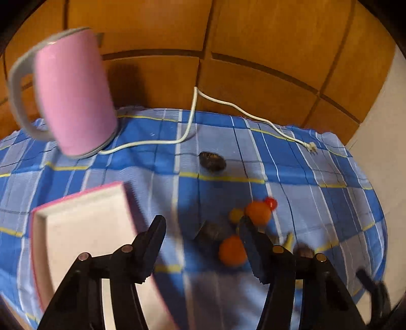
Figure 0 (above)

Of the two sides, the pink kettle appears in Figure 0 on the left.
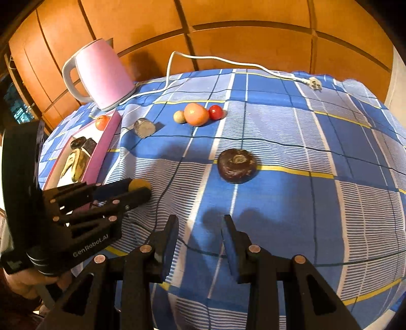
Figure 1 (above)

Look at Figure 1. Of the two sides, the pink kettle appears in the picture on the left.
